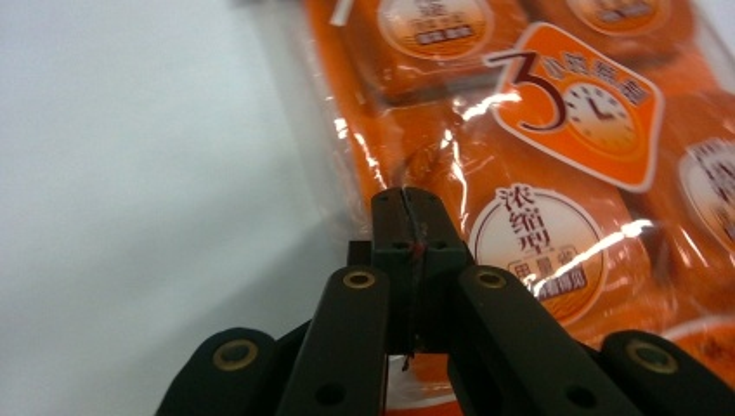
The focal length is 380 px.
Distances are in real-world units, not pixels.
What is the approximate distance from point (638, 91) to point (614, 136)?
0.025 m

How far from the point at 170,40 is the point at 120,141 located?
0.138 ft

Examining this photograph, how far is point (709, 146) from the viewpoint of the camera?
125 mm

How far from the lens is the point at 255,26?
0.448ft

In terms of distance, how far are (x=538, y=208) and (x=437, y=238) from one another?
41mm

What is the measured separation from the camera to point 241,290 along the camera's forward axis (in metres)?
0.110

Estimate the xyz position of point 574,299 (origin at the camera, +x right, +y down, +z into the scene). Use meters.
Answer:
(0.054, 0.024, 0.096)

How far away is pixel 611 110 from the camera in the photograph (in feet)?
0.407

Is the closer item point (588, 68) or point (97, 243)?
point (97, 243)

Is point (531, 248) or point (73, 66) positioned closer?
point (531, 248)

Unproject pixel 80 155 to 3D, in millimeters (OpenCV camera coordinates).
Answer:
(-88, -16, 115)

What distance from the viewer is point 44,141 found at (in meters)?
0.115

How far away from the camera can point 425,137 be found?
109 mm

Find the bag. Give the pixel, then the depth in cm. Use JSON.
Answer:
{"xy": [555, 174], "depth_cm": 10.9}

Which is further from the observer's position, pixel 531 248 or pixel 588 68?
pixel 588 68

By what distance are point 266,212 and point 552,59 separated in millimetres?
109

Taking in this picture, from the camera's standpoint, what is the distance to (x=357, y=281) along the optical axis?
0.072 m

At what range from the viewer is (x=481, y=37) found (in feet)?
0.416
